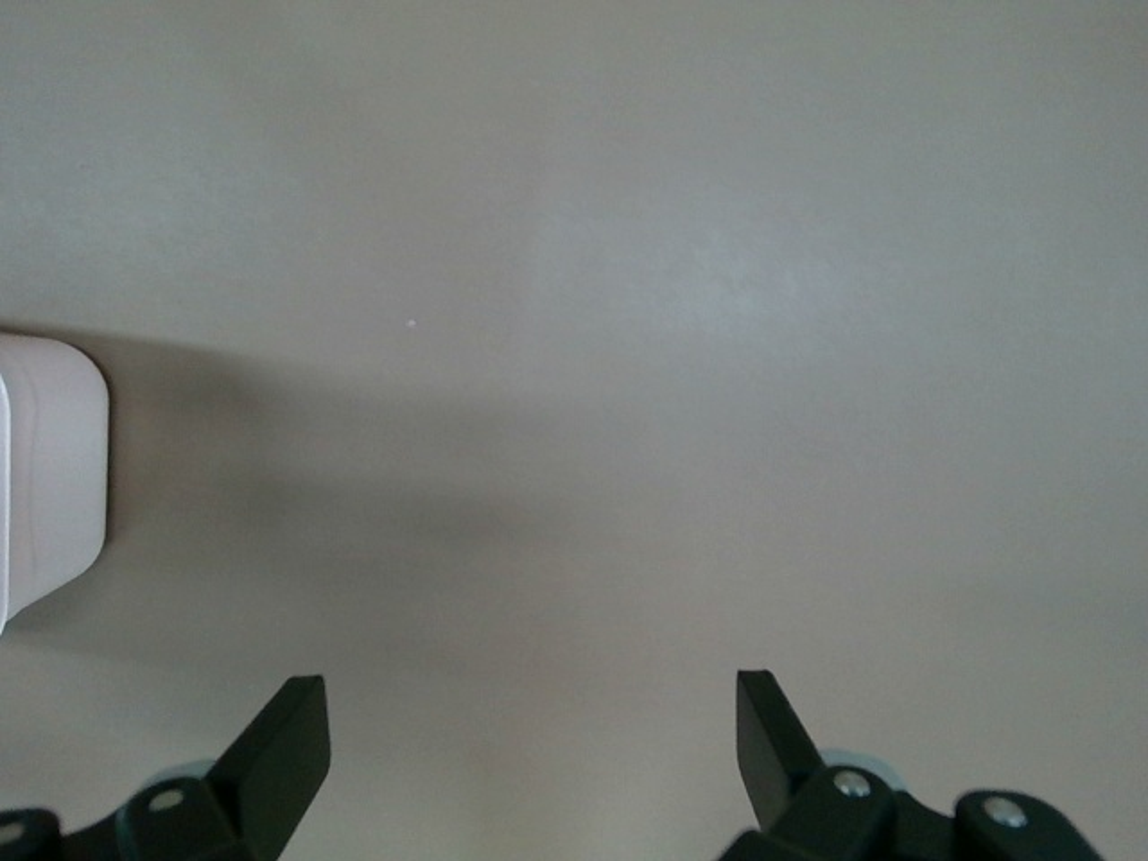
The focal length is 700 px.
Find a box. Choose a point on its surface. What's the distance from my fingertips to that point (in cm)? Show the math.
Where the fingertips would meet: pixel (532, 686), depth ≈ 16.4 cm
Box: pixel (51, 476), depth ≈ 47.6 cm
Forward = object depth - fingertip depth = 47.6 - 16.4 = 31.2 cm
Right of the fingertips ≈ -35.4 cm
Down from the fingertips ≈ -3.0 cm
Straight-line distance = √(forward² + right² + down²) = √(31.2² + (-35.4)² + (-3.0)²) = 47.3 cm
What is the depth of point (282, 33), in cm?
51.5
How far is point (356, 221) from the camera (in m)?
0.534
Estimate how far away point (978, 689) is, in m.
0.575
